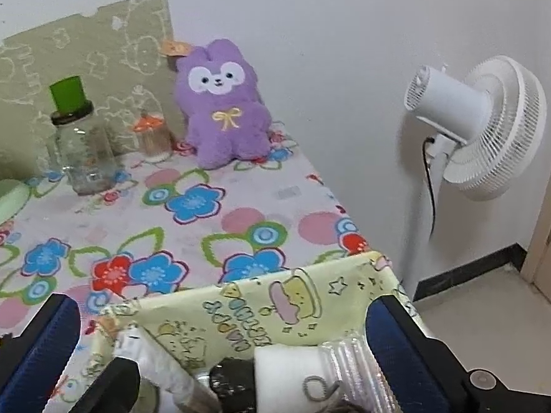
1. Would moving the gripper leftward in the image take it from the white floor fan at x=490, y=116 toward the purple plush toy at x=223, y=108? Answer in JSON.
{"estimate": "yes"}
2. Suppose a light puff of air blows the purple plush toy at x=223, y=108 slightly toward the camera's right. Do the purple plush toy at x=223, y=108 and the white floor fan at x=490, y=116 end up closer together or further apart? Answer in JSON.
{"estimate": "closer together"}
